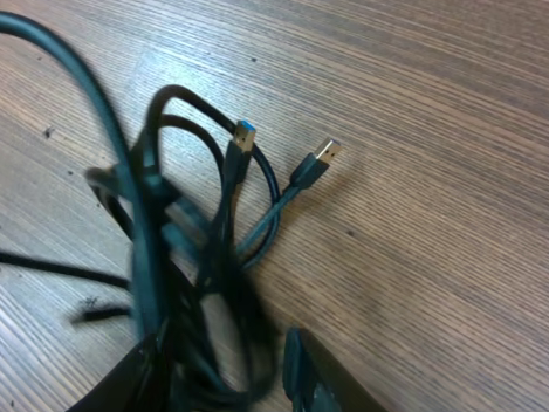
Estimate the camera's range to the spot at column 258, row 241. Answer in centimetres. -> 23.5 centimetres
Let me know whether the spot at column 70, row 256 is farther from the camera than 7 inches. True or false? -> true
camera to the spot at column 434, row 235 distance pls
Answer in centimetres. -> 21.5 centimetres
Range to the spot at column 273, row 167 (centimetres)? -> 23.8 centimetres
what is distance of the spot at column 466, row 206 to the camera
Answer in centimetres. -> 21.3 centimetres
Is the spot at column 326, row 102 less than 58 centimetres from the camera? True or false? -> true
